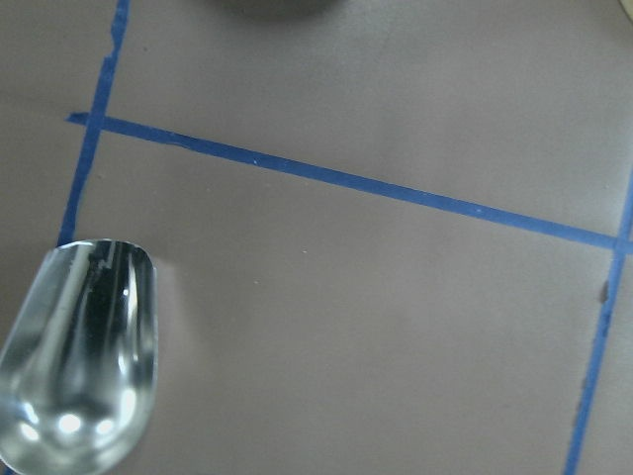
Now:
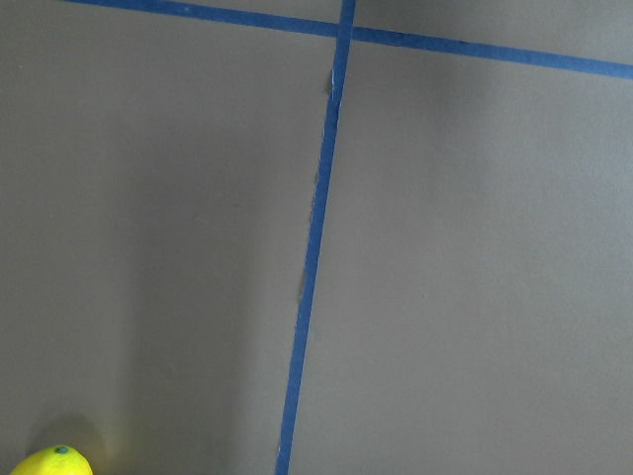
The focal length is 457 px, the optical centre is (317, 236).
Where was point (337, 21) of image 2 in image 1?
[615, 234]
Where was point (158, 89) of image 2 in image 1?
[444, 285]
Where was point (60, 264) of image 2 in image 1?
[327, 457]
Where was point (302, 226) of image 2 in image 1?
[567, 427]
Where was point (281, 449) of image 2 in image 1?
out of view
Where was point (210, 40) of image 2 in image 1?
[497, 242]
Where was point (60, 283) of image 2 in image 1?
out of view
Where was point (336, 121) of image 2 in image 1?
[606, 328]
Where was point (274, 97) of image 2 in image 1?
[552, 301]
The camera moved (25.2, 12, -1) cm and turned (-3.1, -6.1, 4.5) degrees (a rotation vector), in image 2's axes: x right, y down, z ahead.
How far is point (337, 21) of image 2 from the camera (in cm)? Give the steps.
Same point in image 1: (615, 234)
Lens distortion: small
Corrected for the turn = (615, 234) rotated by (3.1, 6.1, -4.5) degrees = (689, 181)
Disparity in x = 689 − 337 = 352 px
Pixels from centre = 689 − 317 = 372 px
Depth = (focal length × move right − pixels from centre × move ahead) ÷ disparity = (457 × 25.2 − 372 × (-1)) ÷ 352 = (11516.4 − (-372)) ÷ 352 = 11888.4 ÷ 352 = 33.8 cm
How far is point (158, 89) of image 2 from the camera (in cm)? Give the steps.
Same point in image 1: (444, 285)
Lens distortion: small
Corrected for the turn = (444, 285) rotated by (3.1, 6.1, -4.5) degrees = (500, 249)
Disparity in x = 500 − 158 = 342 px
Pixels from centre = 500 − 317 = 183 px
Depth = (focal length × move right − pixels from centre × move ahead) ÷ disparity = (457 × 25.2 − 183 × (-1)) ÷ 342 = (11516.4 − (-183)) ÷ 342 = 11699.4 ÷ 342 = 34.2 cm
